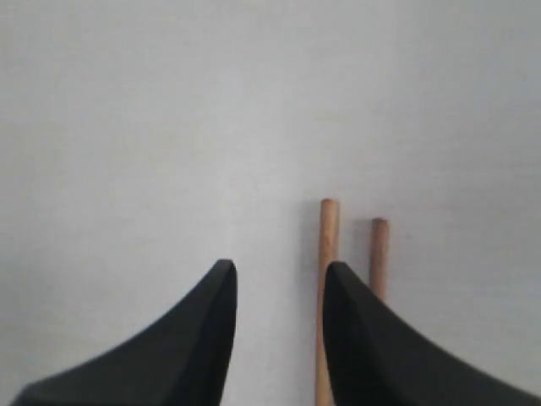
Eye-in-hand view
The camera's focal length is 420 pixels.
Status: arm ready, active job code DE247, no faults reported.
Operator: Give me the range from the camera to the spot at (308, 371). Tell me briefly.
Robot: Estimated at 173 mm.
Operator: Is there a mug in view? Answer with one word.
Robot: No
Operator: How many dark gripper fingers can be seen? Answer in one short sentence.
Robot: Two dark gripper fingers can be seen.
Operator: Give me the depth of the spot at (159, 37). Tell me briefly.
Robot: Looks like 180 mm.
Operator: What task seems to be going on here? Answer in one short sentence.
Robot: The gripper seems to be reaching to pick up a thin brown stick.
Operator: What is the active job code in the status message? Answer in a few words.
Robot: Job code DE247
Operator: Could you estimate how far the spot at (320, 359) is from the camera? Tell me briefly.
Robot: 171 mm from the camera.
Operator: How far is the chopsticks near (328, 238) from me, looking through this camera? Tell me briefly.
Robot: Estimated at 164 mm.
